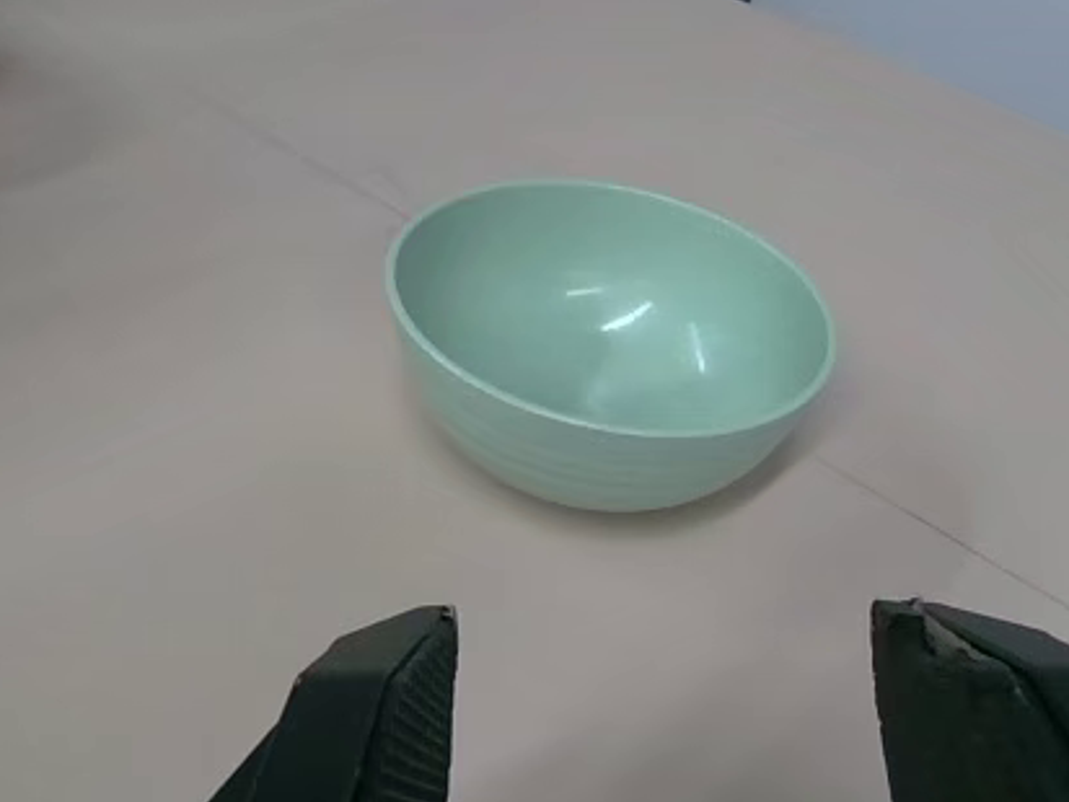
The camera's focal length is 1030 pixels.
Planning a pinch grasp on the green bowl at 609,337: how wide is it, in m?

0.125 m

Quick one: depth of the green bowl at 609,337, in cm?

34.4 cm

